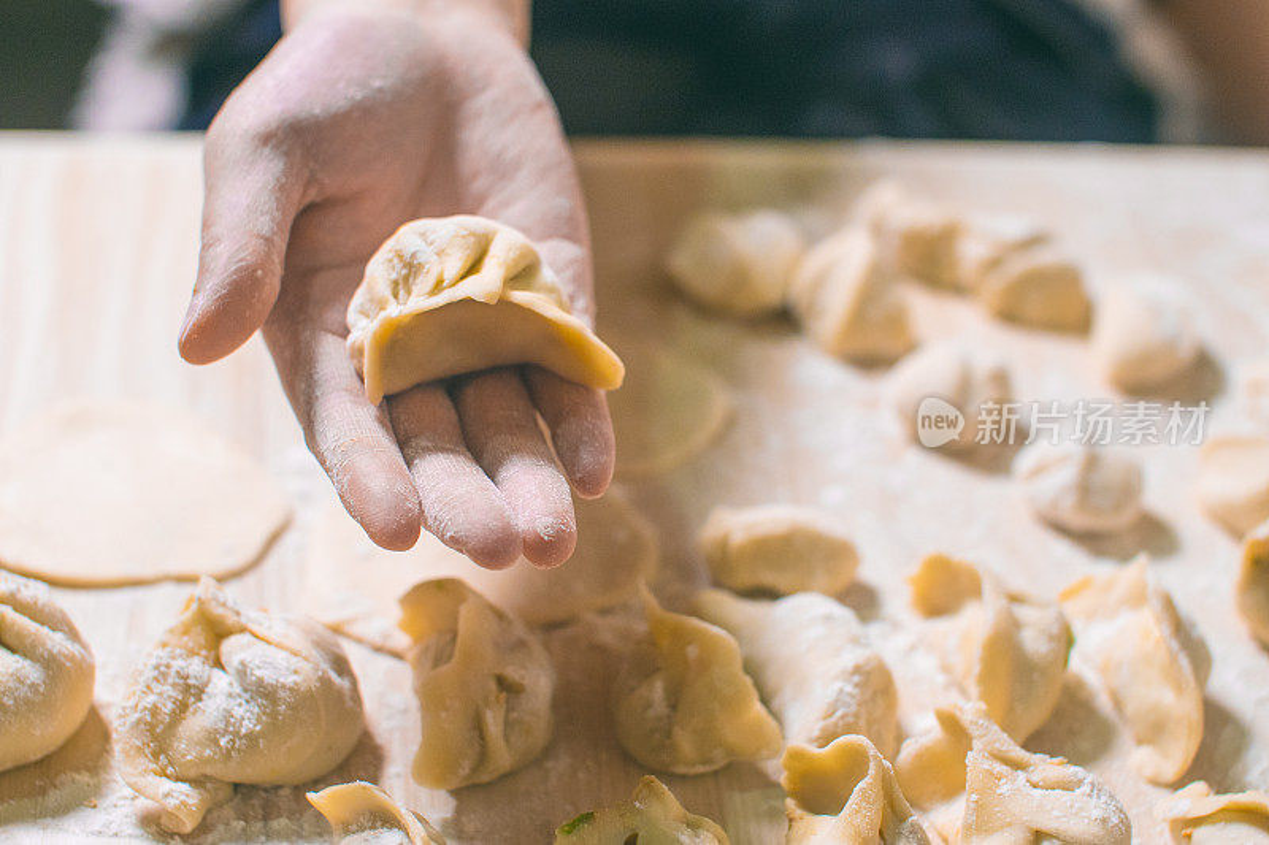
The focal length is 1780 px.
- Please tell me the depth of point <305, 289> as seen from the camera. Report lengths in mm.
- About 495 millimeters
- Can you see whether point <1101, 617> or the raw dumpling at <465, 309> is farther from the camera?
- Point <1101, 617>
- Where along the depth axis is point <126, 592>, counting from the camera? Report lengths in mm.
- About 531 millimeters
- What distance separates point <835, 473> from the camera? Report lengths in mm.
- About 606 millimeters
